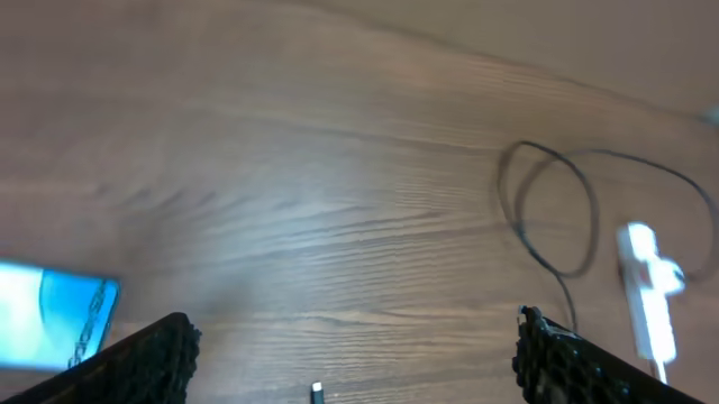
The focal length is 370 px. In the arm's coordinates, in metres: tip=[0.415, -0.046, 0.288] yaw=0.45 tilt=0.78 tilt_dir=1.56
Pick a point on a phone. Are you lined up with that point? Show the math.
Phone: at (58, 303)
Where the gripper would land if it went straight down: (237, 297)
Offset right in the image ≈ -0.141 m
Offset up in the image ≈ -0.004 m
Image right, in the arm's axes = (cos(yaw), sin(yaw)) = (cos(0.45), sin(0.45)) = (0.900, 0.435)
Image up, in the arm's axes = (-sin(yaw), cos(yaw)) = (-0.435, 0.900)
Move = offset right · image right + offset up · image up = -0.141 · (0.900, 0.435) + (-0.004) · (-0.435, 0.900) = (-0.125, -0.065) m
Target = tip + move = (0.415, -0.046) + (-0.125, -0.065) = (0.290, -0.111) m
Distance to move = √((-0.125)² + (-0.065)²) = 0.141 m
Lined up (within 0.02 m)? 0.141 ≥ 0.02, so no
